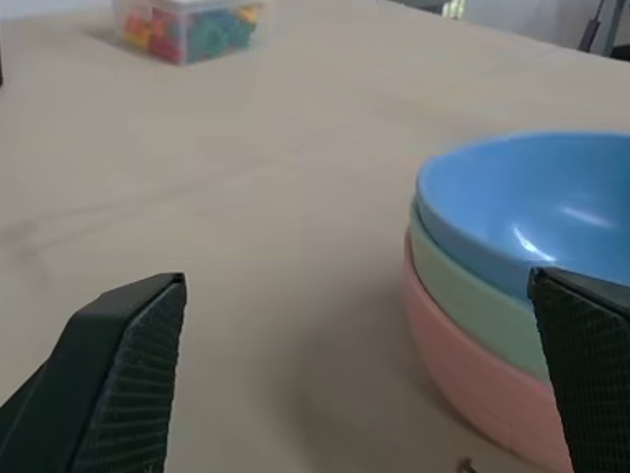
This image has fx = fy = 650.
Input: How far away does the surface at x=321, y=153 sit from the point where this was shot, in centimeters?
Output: ~41.9 centimeters
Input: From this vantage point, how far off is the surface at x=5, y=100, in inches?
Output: ~18.0 inches
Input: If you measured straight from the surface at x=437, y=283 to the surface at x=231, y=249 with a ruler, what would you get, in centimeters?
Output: ~14.2 centimeters
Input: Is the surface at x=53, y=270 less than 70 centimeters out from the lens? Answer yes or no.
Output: yes
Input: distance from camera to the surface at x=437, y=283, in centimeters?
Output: ~19.4 centimeters
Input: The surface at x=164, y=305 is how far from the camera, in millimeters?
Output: ~92 millimeters
